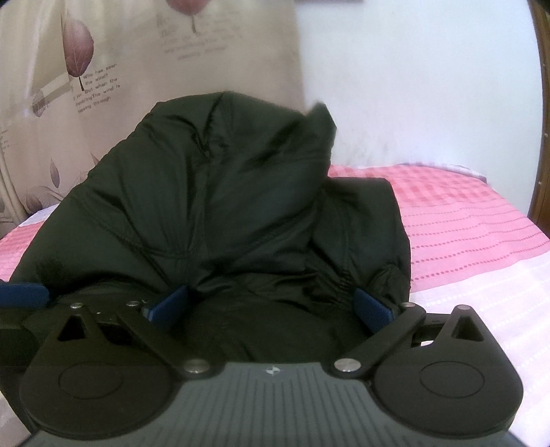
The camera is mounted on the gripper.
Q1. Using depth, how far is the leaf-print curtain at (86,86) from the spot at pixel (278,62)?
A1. About 15.1 inches.

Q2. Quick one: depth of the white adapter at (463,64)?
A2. Not in frame.

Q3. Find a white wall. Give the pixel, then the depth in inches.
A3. (413,86), 13.3 inches

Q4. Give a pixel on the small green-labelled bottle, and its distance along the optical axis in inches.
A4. Can't see any small green-labelled bottle.

